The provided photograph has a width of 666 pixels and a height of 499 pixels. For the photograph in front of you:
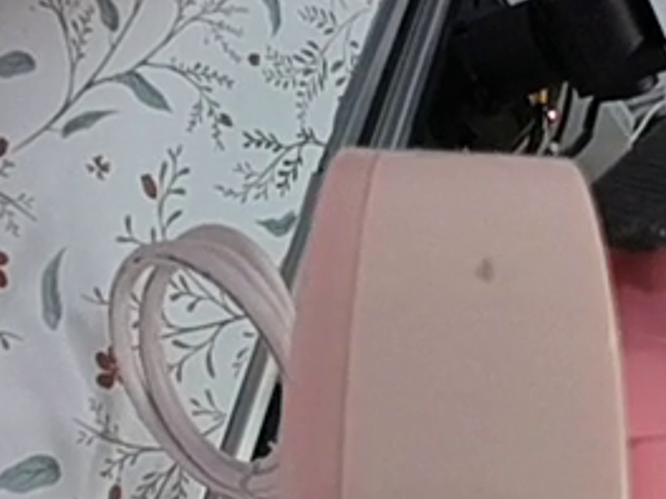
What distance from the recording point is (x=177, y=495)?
0.33 meters

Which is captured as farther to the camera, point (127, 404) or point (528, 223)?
point (127, 404)

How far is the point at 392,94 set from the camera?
510mm

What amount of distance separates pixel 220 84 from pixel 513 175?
0.34 metres

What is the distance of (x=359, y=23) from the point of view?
502mm

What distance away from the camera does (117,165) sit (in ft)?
1.15

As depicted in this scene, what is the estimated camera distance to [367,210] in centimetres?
8.1

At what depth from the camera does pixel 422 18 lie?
55.6 centimetres

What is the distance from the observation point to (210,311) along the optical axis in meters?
0.37

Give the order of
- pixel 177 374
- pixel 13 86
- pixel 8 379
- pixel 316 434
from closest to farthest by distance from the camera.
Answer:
pixel 316 434 → pixel 8 379 → pixel 13 86 → pixel 177 374

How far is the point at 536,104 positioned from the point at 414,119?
94 millimetres

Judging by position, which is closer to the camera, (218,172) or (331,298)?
(331,298)

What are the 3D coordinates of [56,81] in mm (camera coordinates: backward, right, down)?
(-335, -113, -68)

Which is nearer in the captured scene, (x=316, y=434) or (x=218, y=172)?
(x=316, y=434)

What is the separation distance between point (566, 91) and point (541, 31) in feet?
0.18

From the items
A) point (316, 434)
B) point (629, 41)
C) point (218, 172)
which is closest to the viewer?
point (316, 434)

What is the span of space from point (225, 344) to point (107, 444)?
0.249 feet

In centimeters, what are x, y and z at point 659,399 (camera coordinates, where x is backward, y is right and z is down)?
(-9.0, 3.6, 1.7)

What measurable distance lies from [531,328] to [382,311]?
0.042ft

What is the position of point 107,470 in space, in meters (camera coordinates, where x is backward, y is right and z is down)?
(-0.309, -0.086, 0.081)

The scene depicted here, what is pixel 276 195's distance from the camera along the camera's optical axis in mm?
416

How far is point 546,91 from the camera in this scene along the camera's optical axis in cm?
54.6

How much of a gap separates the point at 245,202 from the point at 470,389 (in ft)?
1.10
